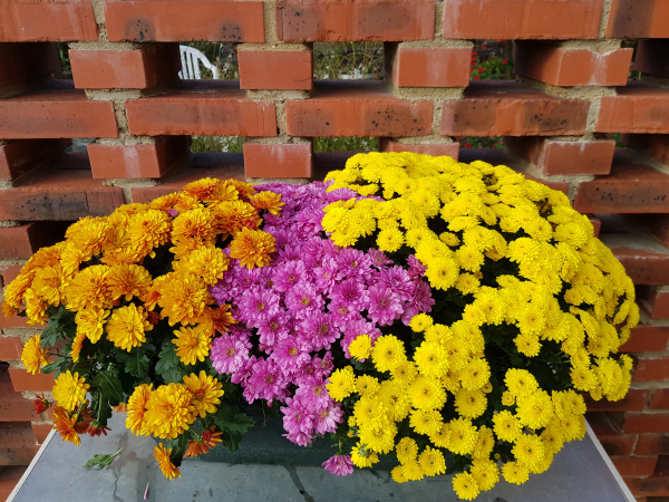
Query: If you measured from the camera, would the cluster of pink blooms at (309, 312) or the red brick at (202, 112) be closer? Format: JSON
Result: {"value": "cluster of pink blooms"}
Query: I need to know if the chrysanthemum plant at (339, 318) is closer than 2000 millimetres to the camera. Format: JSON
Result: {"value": true}
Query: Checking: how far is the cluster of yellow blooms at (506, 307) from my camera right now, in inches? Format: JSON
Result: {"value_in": 27.8}
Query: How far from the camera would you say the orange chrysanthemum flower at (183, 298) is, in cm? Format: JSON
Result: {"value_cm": 67.8}
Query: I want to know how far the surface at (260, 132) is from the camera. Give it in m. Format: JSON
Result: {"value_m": 0.940}
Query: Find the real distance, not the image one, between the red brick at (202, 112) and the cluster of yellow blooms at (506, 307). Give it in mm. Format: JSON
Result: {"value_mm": 491}
